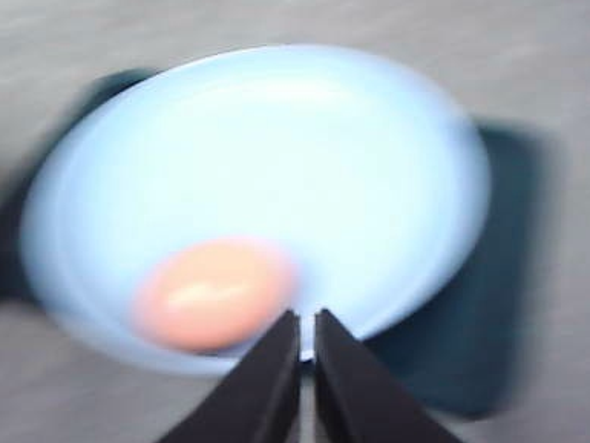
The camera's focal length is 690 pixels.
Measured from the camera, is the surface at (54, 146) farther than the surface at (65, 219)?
yep
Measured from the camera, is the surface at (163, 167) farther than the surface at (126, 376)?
yep
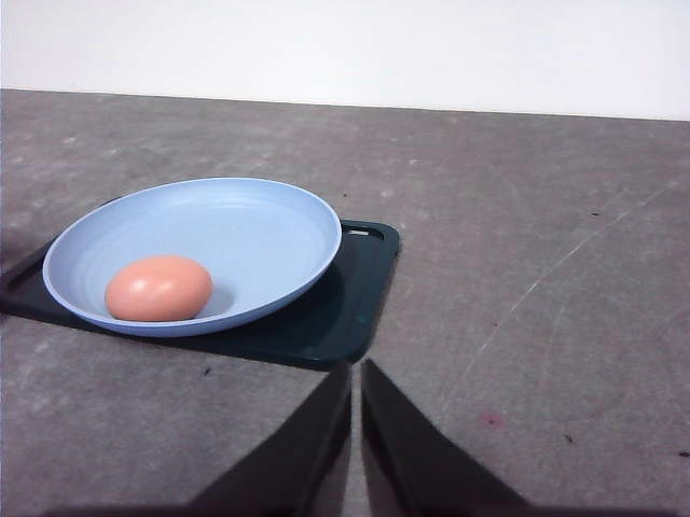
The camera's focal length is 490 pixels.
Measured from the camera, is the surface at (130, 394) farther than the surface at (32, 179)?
nope
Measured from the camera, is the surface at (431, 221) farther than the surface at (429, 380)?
yep
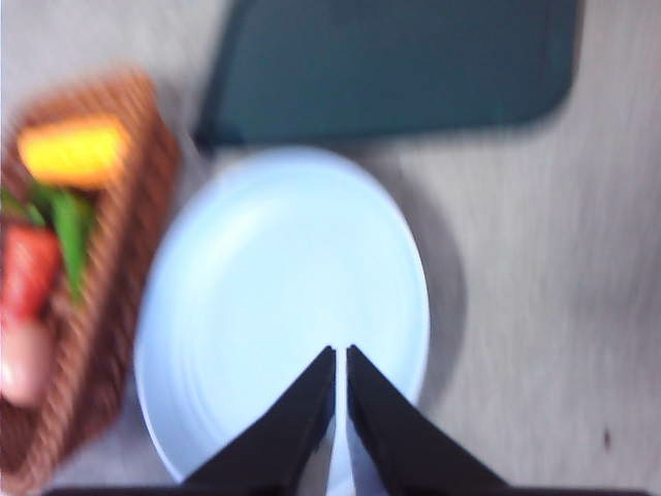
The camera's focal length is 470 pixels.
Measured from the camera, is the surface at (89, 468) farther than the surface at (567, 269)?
yep
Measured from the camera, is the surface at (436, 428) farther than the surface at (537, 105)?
nope
